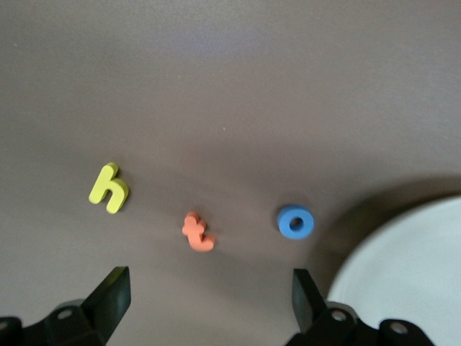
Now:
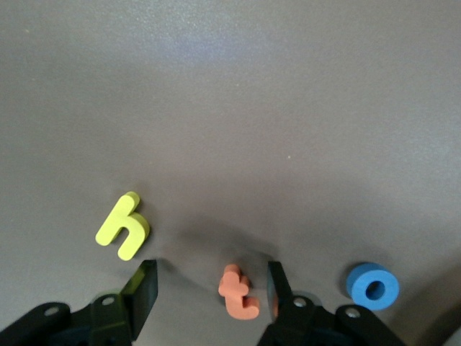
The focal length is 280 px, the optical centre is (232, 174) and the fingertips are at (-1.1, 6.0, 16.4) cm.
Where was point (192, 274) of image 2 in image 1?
[163, 220]
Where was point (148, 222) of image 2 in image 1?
[127, 184]
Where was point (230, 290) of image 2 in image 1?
[191, 230]
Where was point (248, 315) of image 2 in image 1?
[205, 248]
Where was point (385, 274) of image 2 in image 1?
[303, 213]
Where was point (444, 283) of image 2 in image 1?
[350, 216]
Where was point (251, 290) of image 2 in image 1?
[207, 229]
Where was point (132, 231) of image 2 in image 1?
[115, 192]
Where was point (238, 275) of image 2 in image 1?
[196, 219]
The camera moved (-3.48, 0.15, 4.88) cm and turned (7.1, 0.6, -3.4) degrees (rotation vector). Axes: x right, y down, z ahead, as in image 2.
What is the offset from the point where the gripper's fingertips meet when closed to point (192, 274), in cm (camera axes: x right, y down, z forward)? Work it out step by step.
In image 1: (163, 220)
Lens distortion: small
Corrected for the turn = (163, 220) rotated by (-7.1, -0.6, 3.4) degrees = (154, 252)
Disparity in x = 154 − 192 = -38 px
Pixels from centre = 154 − 232 = -78 px
Depth = (focal length × move right − pixels from centre × move ahead) / disparity = (280 × (-3.48) − (-78) × 4.88) / (-38) = (-974.4 − (-380.64)) / (-38) = -593.76 / (-38) = 15.6 cm
Right of the camera = (x − centre x) × depth / focal length = (192 − 232) × 15.6 / 280 = -2.2 cm
Down from the camera = (y − centre y) × depth / focal length = (274 − 174) × 15.6 / 280 = 5.6 cm
Offset = (right, down, depth) − fingertips = (-2.2, 5.6, 15.6) − (-1.1, 6.0, 16.4) = (-1.1, -0.4, -0.8) cm
Between the fingers? yes
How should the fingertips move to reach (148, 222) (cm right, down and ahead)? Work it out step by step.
In image 1: (127, 184)
Lens distortion: small
Corrected for the turn = (127, 184) rotated by (-7.1, -0.6, 3.4) degrees = (121, 213)
Disparity in x = 121 − 148 = -27 px
Pixels from centre = 121 − 232 = -111 px
Depth = (focal length × move right − pixels from centre × move ahead) / disparity = (280 × (-3.48) − (-111) × 4.88) / (-27) = (-974.4 − (-541.68)) / (-27) = -432.72 / (-27) = 16.0 cm
Right of the camera = (x − centre x) × depth / focal length = (148 − 232) × 16.0 / 280 = -4.8 cm
Down from the camera = (y − centre y) × depth / focal length = (222 − 174) × 16.0 / 280 = 2.7 cm
Offset = (right, down, depth) − fingertips = (-4.8, 2.7, 16.0) − (-1.1, 6.0, 16.4) = (-3.7, -3.3, -0.4) cm
Between the fingers? no
